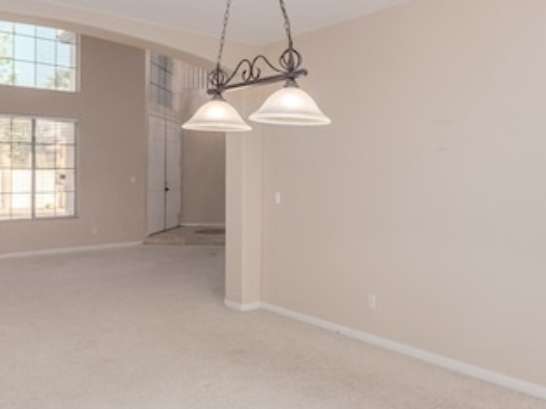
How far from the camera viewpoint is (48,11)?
13.3 ft

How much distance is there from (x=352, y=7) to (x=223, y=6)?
3.36ft

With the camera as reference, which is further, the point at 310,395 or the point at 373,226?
the point at 373,226

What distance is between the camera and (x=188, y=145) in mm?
12263

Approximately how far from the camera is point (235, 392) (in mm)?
3345

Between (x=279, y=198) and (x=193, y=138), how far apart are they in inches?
298

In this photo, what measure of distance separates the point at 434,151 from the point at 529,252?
96 centimetres

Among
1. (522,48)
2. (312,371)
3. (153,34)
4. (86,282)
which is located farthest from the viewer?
(86,282)

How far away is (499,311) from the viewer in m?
3.29

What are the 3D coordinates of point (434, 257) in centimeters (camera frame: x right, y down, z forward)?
(118, 38, 368)

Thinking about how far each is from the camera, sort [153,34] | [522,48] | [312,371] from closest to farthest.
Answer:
[522,48] < [312,371] < [153,34]

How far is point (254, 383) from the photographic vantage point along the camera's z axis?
348cm

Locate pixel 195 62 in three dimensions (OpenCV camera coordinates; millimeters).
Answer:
(-728, -1381, 5038)

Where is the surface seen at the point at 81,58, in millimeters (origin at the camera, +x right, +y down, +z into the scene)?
(-3313, -2587, 9398)

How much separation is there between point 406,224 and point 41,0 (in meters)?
3.22

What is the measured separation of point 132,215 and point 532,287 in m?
8.30

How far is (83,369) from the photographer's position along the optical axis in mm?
3844

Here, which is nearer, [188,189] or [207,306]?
[207,306]

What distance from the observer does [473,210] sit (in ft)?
11.2

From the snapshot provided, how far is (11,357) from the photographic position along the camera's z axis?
415cm

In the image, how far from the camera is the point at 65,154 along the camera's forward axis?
31.1ft

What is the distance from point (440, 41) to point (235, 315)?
10.4ft

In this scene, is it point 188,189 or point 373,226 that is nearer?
point 373,226
